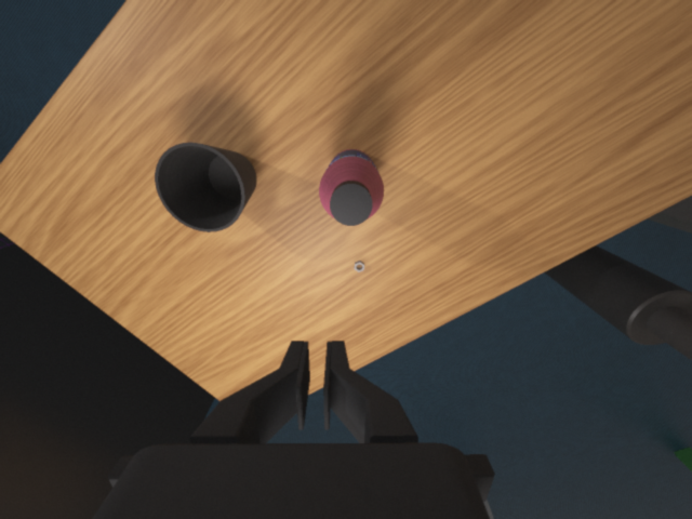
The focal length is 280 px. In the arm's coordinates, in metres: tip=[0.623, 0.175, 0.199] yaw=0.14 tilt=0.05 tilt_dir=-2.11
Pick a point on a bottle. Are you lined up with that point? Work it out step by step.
Bottle: at (351, 194)
Going straight down, the gripper lands at: (340, 210)
Gap right in the picture ~ 0.013 m
Gap up in the picture ~ 0.051 m
Picture right, in the arm's axes = (cos(yaw), sin(yaw)) = (cos(0.14), sin(0.14)) = (0.990, 0.140)
Picture up, in the arm's axes = (-sin(yaw), cos(yaw)) = (-0.140, 0.990)
Move = gap right * picture right + gap up * picture up = 0.013 * (0.990, 0.140) + 0.051 * (-0.140, 0.990) = (0.006, 0.052) m
Goal = tip + move = (0.623, 0.175) + (0.006, 0.052) = (0.629, 0.227) m
Length of the move = sqrt(0.006**2 + 0.052**2) = 0.052 m
Lined up (within 0.02 m)? 0.052 >= 0.02, so no
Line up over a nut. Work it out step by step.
Nut: at (359, 263)
Going straight down, the gripper lands at: (340, 210)
Gap right in the picture ~ 0.025 m
Gap up in the picture ~ -0.068 m
Picture right, in the arm's axes = (cos(yaw), sin(yaw)) = (cos(0.14), sin(0.14)) = (0.990, 0.140)
Picture up, in the arm's axes = (-sin(yaw), cos(yaw)) = (-0.140, 0.990)
Move = gap right * picture right + gap up * picture up = 0.025 * (0.990, 0.140) + (-0.068) * (-0.140, 0.990) = (0.034, -0.064) m
Goal = tip + move = (0.623, 0.175) + (0.034, -0.064) = (0.657, 0.111) m
Length of the move = sqrt(0.034**2 + (-0.064)**2) = 0.072 m
Lined up before moving (within 0.02 m)? 0.072 >= 0.02, so no
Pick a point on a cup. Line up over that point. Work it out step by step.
Cup: at (204, 185)
Going straight down, the gripper lands at: (340, 210)
Gap right in the picture ~ -0.153 m
Gap up in the picture ~ 0.031 m
Picture right, in the arm's axes = (cos(yaw), sin(yaw)) = (cos(0.14), sin(0.14)) = (0.990, 0.140)
Picture up, in the arm's axes = (-sin(yaw), cos(yaw)) = (-0.140, 0.990)
Move = gap right * picture right + gap up * picture up = -0.153 * (0.990, 0.140) + 0.031 * (-0.140, 0.990) = (-0.156, 0.009) m
Goal = tip + move = (0.623, 0.175) + (-0.156, 0.009) = (0.467, 0.184) m
Length of the move = sqrt((-0.156)**2 + 0.009**2) = 0.156 m
Lined up before moving (within 0.02 m)? 0.156 >= 0.02, so no
